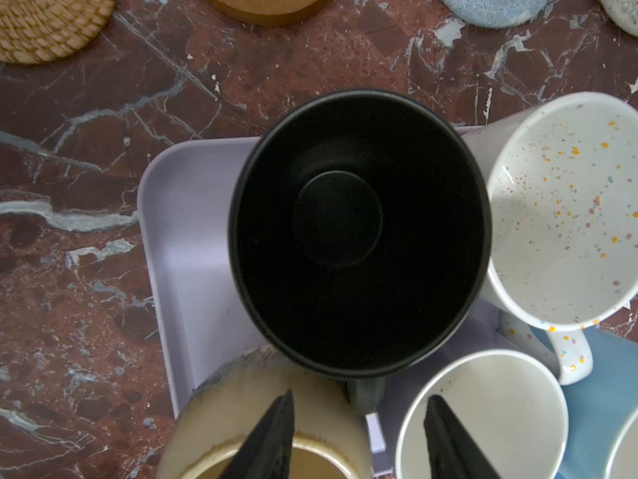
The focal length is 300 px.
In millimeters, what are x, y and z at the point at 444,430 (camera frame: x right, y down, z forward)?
(32, 45, 72)

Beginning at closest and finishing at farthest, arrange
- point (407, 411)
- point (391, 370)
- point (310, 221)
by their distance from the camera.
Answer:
1. point (391, 370)
2. point (407, 411)
3. point (310, 221)

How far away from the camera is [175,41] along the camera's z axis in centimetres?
18.4

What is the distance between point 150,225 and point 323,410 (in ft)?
0.439

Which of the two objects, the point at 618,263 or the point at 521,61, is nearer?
the point at 618,263

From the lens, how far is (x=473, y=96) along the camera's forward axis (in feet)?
0.637

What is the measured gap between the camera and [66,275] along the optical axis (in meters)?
0.197

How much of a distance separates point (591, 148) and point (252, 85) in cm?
18.5

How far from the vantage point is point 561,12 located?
0.190m

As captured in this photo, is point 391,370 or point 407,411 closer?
point 391,370

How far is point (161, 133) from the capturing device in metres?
0.190

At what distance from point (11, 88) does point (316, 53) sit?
16.5cm

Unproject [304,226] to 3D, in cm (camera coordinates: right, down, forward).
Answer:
(-0.7, -0.7, 18.6)

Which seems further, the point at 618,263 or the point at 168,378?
the point at 168,378

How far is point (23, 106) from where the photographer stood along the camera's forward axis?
18.6cm

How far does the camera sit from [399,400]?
0.429ft

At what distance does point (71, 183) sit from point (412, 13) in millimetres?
227

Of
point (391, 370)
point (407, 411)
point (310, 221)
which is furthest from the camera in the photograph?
point (310, 221)

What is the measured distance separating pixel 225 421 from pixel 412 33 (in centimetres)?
22.6

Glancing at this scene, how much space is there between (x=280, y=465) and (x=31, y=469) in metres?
0.223

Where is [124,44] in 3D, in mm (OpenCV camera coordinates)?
(-106, -102, 184)

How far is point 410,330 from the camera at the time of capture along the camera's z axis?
114 millimetres

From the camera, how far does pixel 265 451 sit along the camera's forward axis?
7.1 centimetres
